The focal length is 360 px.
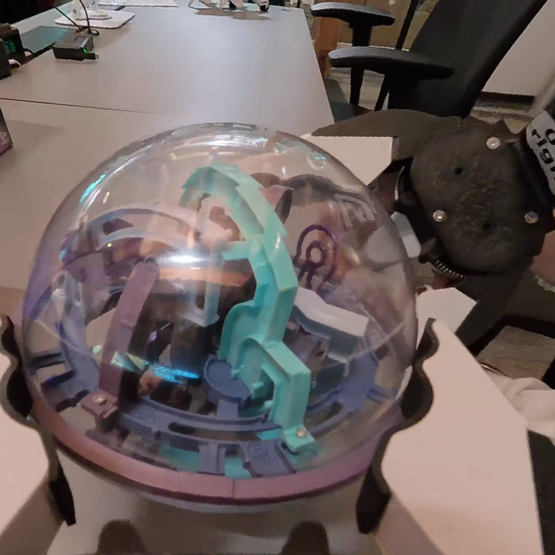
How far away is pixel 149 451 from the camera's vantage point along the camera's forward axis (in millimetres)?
90

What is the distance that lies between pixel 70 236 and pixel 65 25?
3.832 feet

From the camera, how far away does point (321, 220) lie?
12.0 cm

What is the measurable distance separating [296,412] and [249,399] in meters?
0.014

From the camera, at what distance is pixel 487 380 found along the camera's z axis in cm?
10.1

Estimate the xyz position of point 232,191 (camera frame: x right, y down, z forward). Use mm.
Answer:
(-15, -25, 114)

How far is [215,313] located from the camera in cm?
9.9

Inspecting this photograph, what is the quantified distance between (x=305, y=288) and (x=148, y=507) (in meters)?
0.143

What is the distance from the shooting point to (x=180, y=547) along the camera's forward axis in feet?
0.491

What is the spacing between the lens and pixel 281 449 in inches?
3.83

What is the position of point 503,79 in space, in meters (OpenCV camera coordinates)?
(1.768, -1.547, 3.680)

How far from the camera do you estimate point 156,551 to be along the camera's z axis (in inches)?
5.74

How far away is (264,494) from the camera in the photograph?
0.307 ft

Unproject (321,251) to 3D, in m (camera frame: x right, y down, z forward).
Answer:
(0.012, -0.006, 0.116)

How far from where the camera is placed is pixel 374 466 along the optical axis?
0.231 feet
